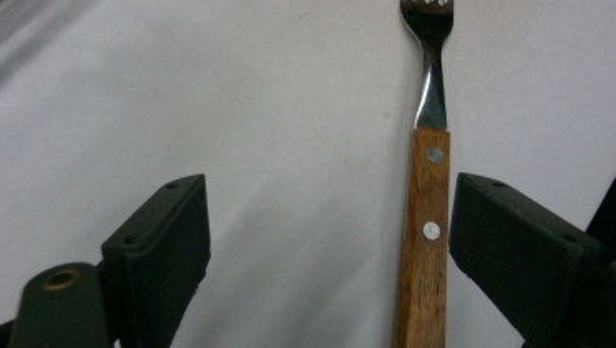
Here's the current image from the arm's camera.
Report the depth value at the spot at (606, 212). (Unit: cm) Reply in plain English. Seen from the camera, the spot at (606, 212) lies at a depth of 15.9 cm.
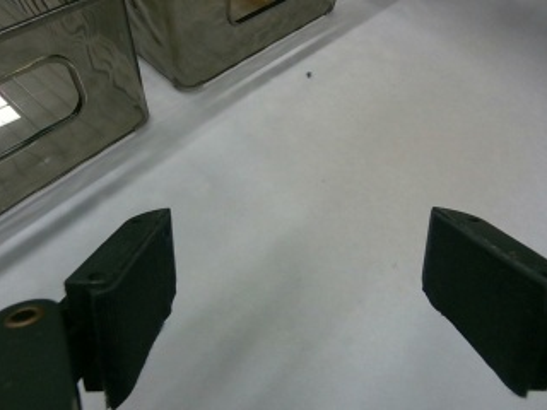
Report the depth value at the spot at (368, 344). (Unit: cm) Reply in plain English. Seen from the camera, the spot at (368, 344) lies at a depth of 15.6 cm.
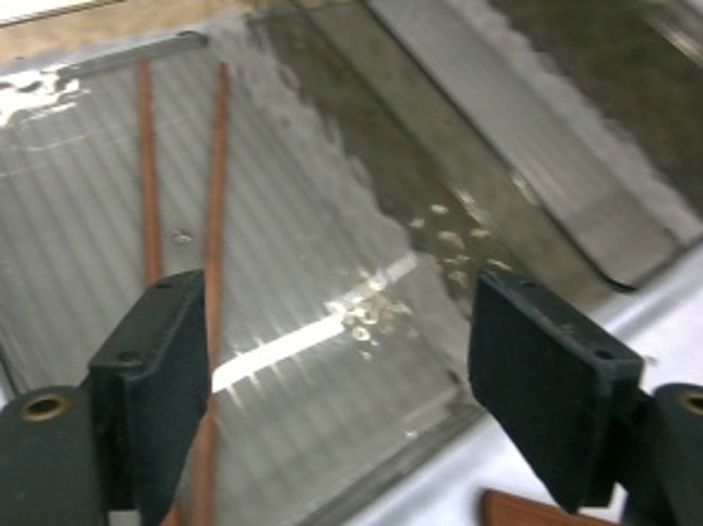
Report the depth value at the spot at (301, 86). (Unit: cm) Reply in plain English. Seen from the camera, the spot at (301, 86) lies at a depth of 24.6 cm.
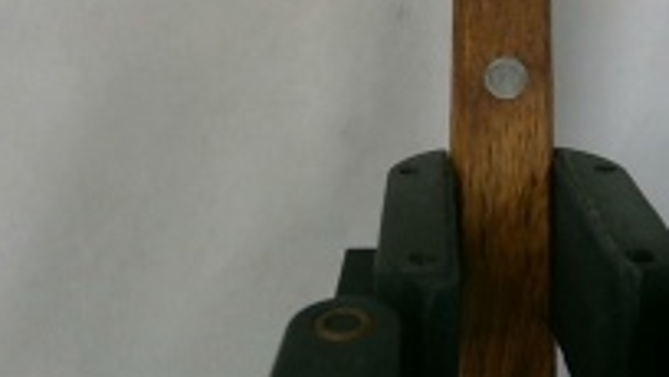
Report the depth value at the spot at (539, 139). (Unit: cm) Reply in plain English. Seen from the camera, the spot at (539, 139) lies at a depth of 8.3 cm.
